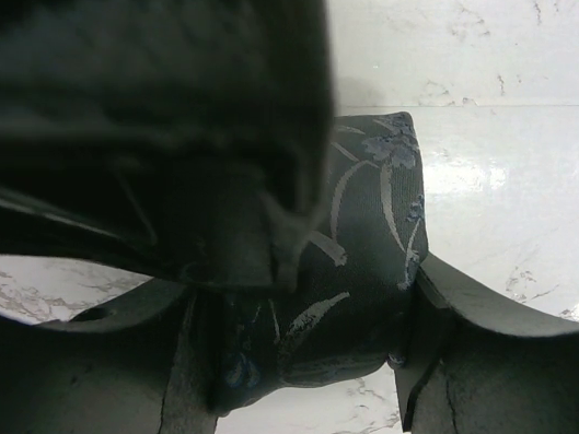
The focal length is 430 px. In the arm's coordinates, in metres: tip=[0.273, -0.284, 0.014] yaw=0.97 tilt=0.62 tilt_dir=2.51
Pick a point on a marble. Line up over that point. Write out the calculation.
Marble: pixel (507, 28)
Where the gripper would land: (313, 232)
Error right in the image ≈ 0.064 m
Error up in the image ≈ 0.067 m
Image right, in the arm's axes = (cos(yaw), sin(yaw)) = (cos(0.97), sin(0.97)) = (0.565, 0.825)
Image up, in the arm's axes = (-sin(yaw), cos(yaw)) = (-0.825, 0.565)
Move = error right × image right + error up × image up = 0.064 × (0.565, 0.825) + 0.067 × (-0.825, 0.565) = (-0.019, 0.091) m
Goal = tip + move = (0.273, -0.284) + (-0.019, 0.091) = (0.254, -0.193) m
Length of the move = √((-0.019)² + 0.091²) = 0.093 m
Lined up before the move (within 0.02 m)? 0.093 ≥ 0.02, so no
